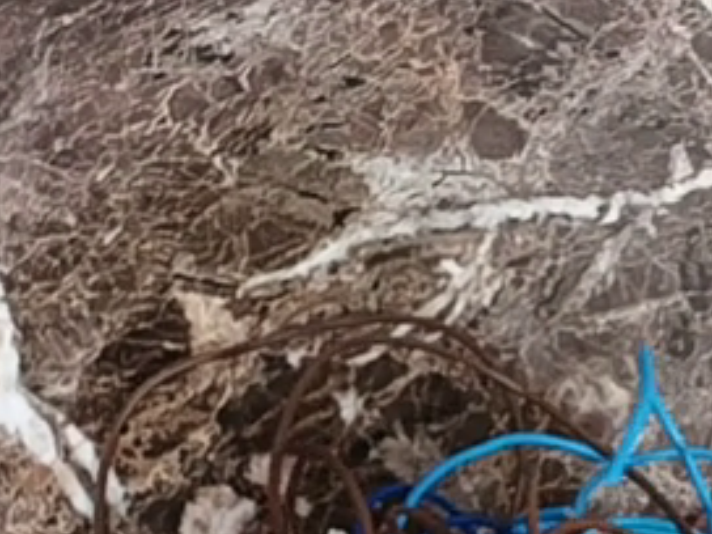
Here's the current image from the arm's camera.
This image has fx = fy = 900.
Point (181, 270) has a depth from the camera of 0.166 m.
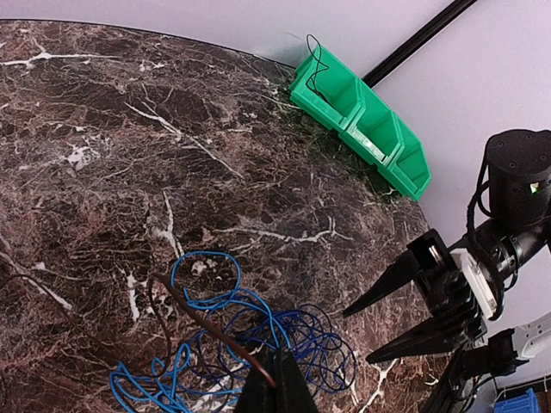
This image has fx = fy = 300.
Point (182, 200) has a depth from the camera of 0.292 m.
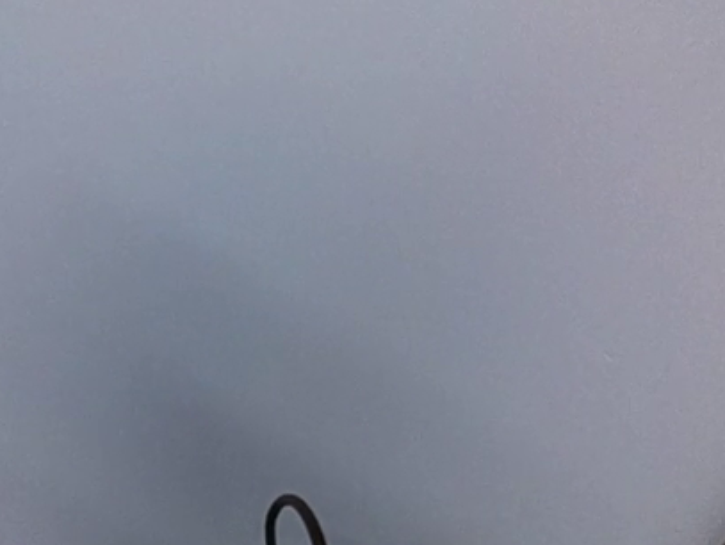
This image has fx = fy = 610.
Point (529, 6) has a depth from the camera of 0.249 m.
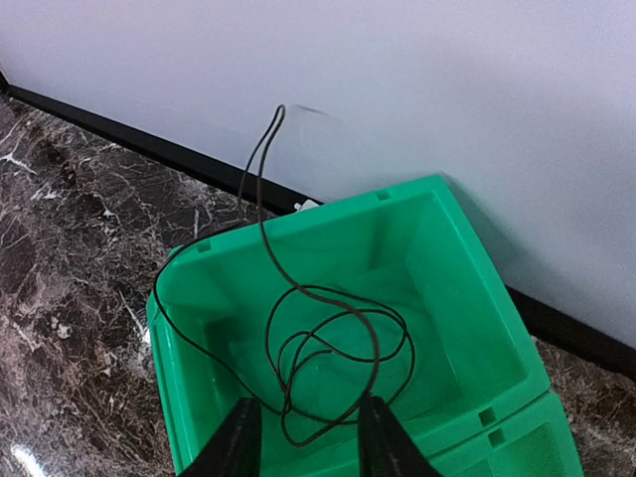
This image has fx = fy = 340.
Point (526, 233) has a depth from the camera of 0.184 m.
